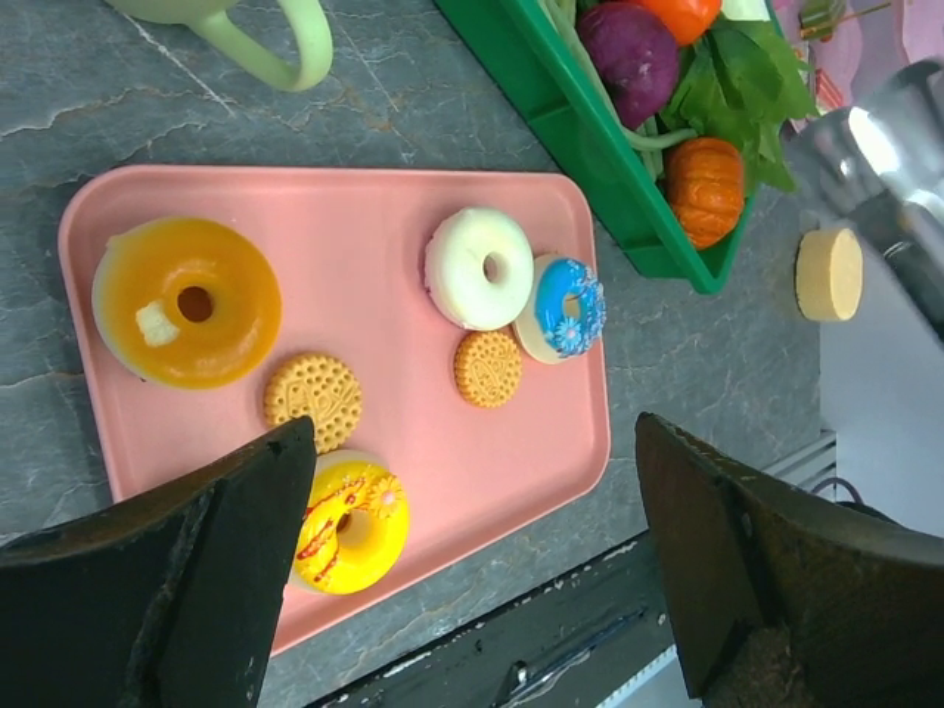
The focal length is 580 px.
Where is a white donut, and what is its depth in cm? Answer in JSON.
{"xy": [480, 261], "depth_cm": 31.1}
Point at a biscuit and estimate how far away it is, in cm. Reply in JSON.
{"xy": [313, 384], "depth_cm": 27.2}
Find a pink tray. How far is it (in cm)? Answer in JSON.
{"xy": [342, 235], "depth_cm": 29.1}
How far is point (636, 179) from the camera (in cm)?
35.3
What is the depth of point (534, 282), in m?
0.351
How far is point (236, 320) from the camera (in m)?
0.229
